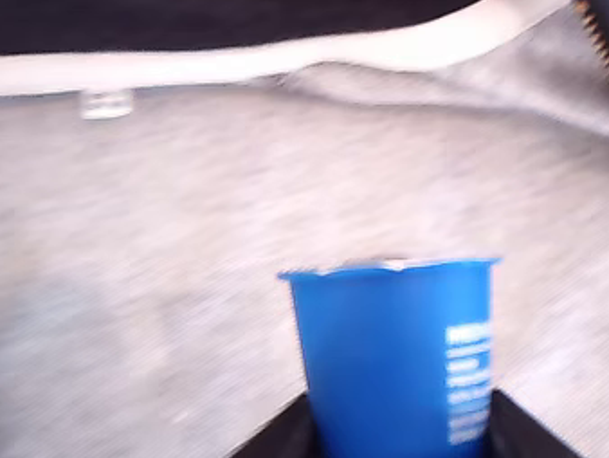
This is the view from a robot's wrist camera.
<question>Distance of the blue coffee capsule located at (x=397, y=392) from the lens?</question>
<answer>10.4 centimetres</answer>
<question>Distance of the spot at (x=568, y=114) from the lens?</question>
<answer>24.3 centimetres</answer>
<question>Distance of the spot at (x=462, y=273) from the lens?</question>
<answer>10.3 centimetres</answer>
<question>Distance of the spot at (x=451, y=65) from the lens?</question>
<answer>24.0 centimetres</answer>
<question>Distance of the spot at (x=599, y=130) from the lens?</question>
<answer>24.6 centimetres</answer>
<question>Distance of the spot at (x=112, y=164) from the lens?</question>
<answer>26.2 centimetres</answer>
